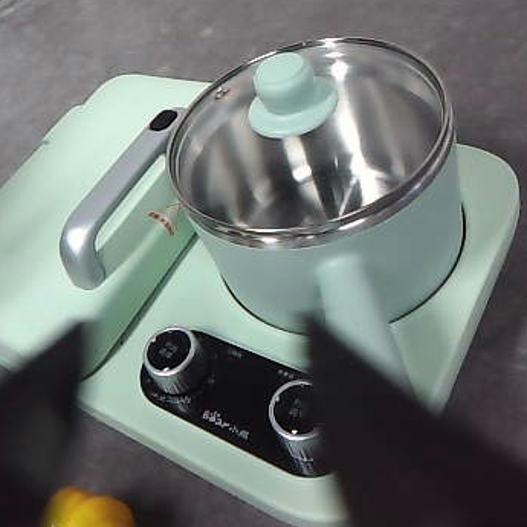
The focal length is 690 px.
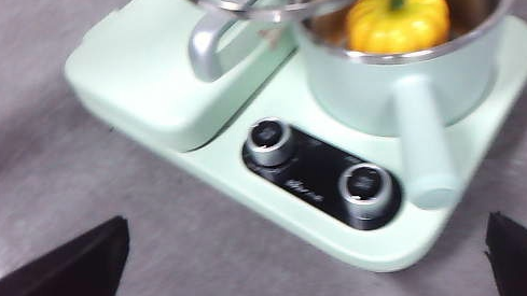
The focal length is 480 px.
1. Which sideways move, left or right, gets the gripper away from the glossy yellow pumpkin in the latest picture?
Left.
